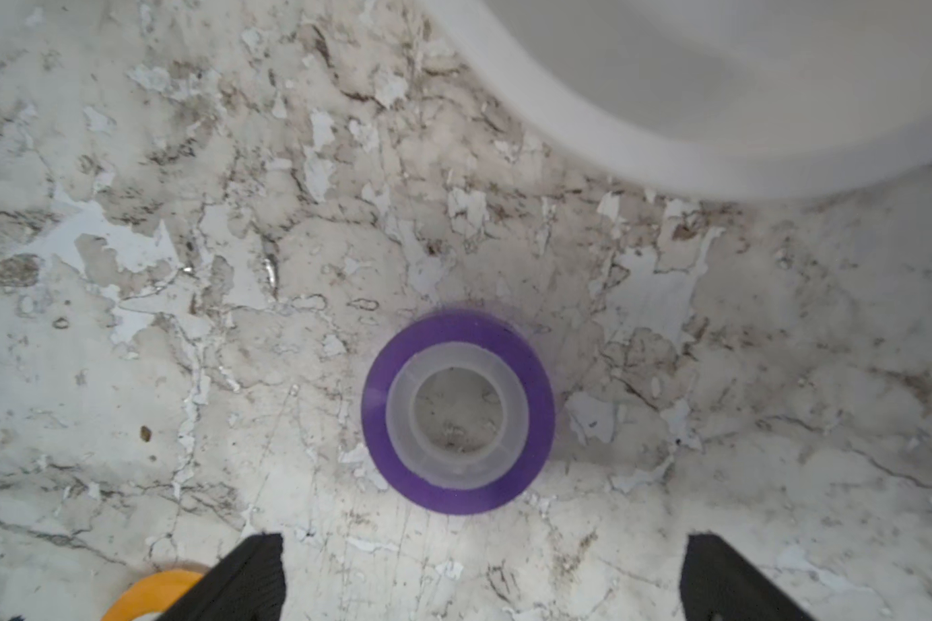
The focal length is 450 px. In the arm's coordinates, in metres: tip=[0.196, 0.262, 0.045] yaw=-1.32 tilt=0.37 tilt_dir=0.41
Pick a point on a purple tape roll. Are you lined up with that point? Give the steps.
Purple tape roll: pixel (459, 413)
Where the gripper would land: (479, 490)
Offset right in the image ≈ -0.006 m
Offset up in the image ≈ 0.017 m
Image right, in the arm's axes = (cos(yaw), sin(yaw)) = (cos(-1.32), sin(-1.32)) = (0.248, -0.969)
Image up, in the arm's axes = (-sin(yaw), cos(yaw)) = (0.969, 0.248)
Move = offset right × image right + offset up × image up = -0.006 × (0.248, -0.969) + 0.017 × (0.969, 0.248) = (0.015, 0.010) m
Target = tip + move = (0.196, 0.262) + (0.015, 0.010) = (0.211, 0.272) m
Distance to move = √(0.015² + 0.010²) = 0.018 m
Lined up (within 0.02 m)? 0.018 < 0.02, so yes
